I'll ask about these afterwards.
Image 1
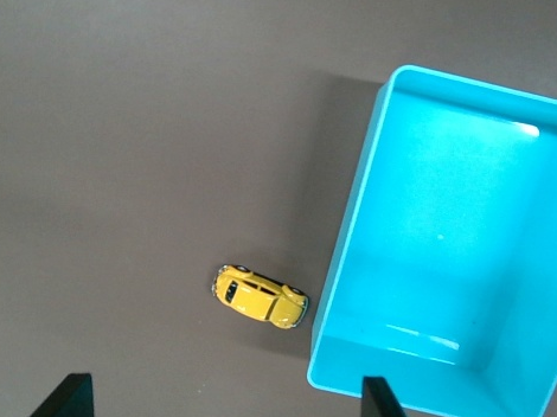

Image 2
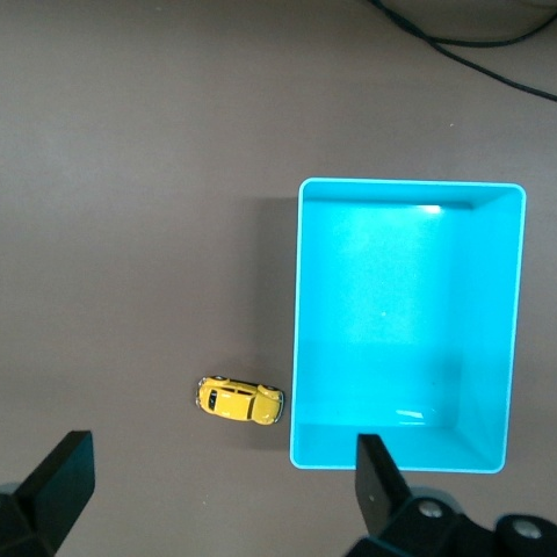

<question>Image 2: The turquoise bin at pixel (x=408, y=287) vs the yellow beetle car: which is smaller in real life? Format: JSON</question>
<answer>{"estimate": "yellow beetle car"}</answer>
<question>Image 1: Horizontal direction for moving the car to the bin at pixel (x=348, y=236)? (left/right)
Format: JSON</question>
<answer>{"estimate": "right"}</answer>
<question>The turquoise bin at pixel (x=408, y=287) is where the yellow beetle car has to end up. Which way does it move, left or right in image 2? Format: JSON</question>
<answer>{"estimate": "right"}</answer>
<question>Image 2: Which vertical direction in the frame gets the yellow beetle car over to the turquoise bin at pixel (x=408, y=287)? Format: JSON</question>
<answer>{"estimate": "up"}</answer>
